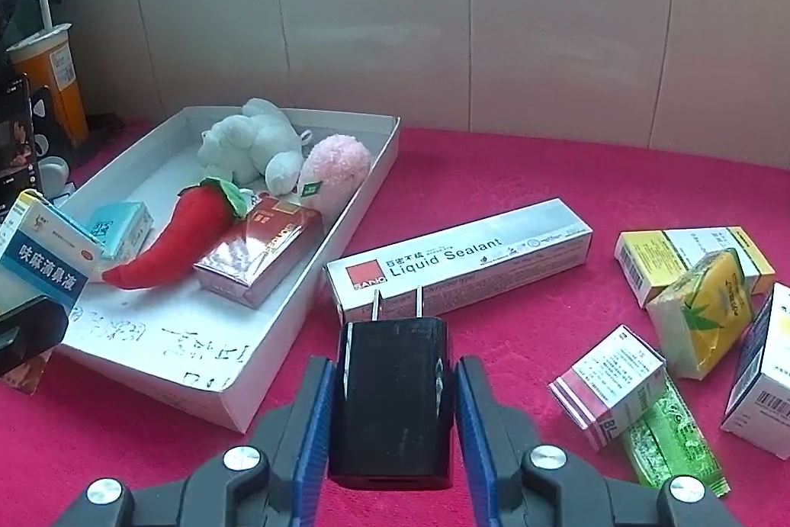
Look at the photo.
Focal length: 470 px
Moving at the same steady speed straight from the camera, which could the gripper reach last, the black plug adapter at pixel column 393, row 403 or the pink plush ball at pixel column 338, row 165? Answer: the pink plush ball
If the black plug adapter at pixel column 393, row 403 were put where the pink plush ball at pixel column 338, row 165 is and the pink plush ball at pixel column 338, row 165 where the black plug adapter at pixel column 393, row 403 is, would the pink plush ball at pixel column 338, row 165 be moving away from the camera? Answer: no
If the picture were flipped upside down, would the pink plush ball at pixel column 338, row 165 be above the black plug adapter at pixel column 393, row 403? Answer: no
